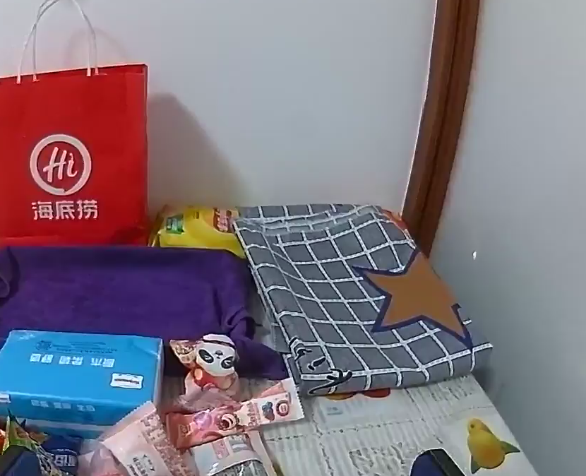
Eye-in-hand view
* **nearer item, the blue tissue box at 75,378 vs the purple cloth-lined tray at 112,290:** the blue tissue box
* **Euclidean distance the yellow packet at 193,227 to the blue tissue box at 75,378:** 34.0 centimetres
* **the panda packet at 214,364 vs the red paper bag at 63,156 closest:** the panda packet
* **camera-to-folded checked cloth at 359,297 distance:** 56.0 centimetres
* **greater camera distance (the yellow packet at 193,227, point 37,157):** the yellow packet at 193,227
